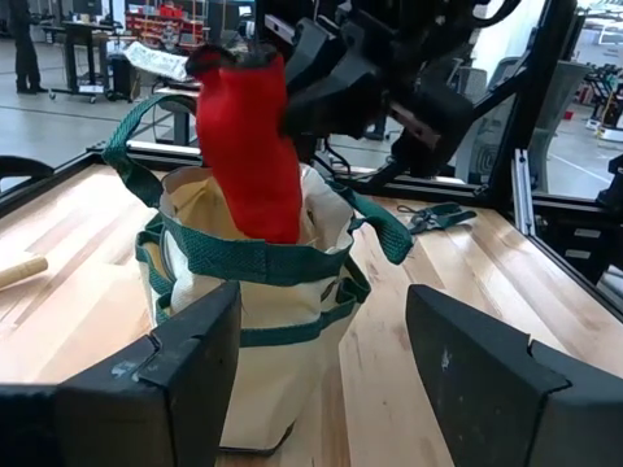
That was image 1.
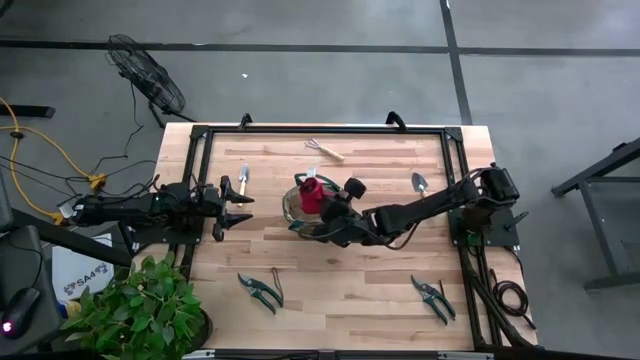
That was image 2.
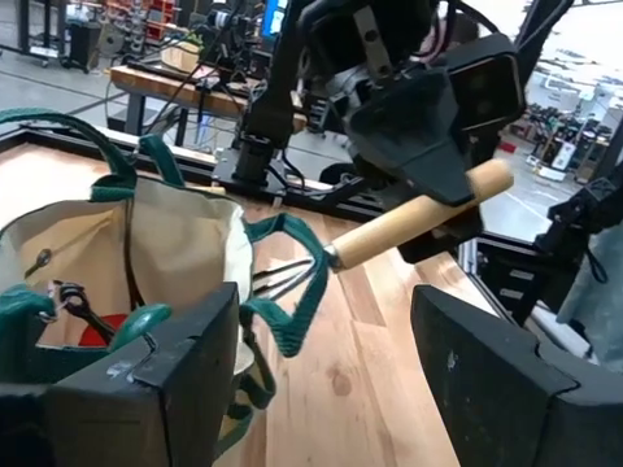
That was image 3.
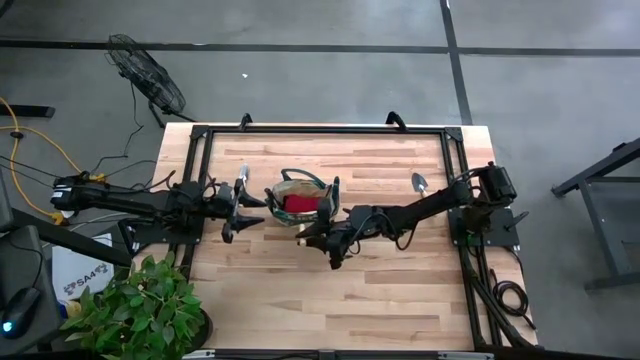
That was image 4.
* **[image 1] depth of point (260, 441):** 25 centimeters
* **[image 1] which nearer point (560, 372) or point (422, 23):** Point (560, 372)
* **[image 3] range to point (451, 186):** 21 centimeters
